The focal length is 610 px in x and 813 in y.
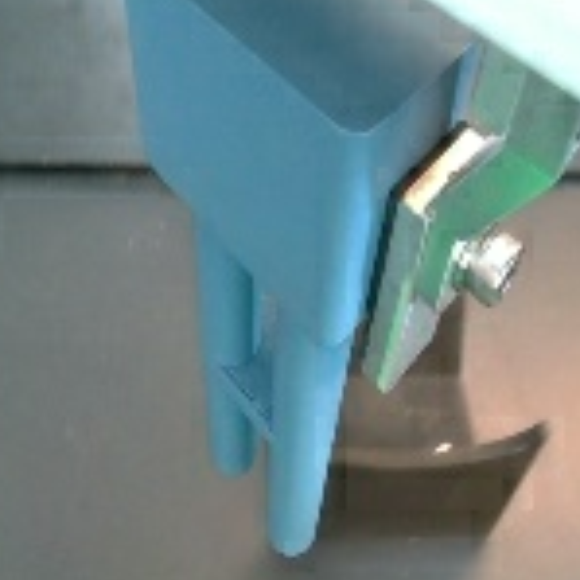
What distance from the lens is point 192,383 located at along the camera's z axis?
0.369 metres

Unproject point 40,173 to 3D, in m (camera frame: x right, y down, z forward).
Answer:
(-0.190, -0.067, 0.456)

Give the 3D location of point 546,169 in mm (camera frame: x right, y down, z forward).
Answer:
(43, -15, 108)

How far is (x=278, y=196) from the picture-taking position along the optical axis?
11.9cm

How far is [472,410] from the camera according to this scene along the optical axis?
0.377m

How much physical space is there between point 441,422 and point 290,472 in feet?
0.639

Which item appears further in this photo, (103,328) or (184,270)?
(184,270)

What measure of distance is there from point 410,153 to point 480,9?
0.136 ft

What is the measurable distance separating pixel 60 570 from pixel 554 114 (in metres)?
0.287

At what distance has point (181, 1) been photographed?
4.58 inches

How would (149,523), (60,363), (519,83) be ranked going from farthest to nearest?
(60,363)
(149,523)
(519,83)

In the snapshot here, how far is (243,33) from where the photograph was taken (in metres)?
0.109

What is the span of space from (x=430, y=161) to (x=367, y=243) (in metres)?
0.015

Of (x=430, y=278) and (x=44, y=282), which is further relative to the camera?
(x=44, y=282)

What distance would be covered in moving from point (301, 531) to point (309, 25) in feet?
0.485

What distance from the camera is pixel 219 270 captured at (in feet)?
0.576

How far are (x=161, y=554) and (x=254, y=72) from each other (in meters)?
0.250

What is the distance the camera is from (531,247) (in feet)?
1.499

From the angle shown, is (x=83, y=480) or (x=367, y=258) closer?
(x=367, y=258)

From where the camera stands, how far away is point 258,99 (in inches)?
4.37

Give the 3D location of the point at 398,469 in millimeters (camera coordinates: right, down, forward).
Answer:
(51, 63, 287)

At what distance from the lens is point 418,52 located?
0.107m

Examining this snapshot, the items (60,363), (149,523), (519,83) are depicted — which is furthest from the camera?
(60,363)
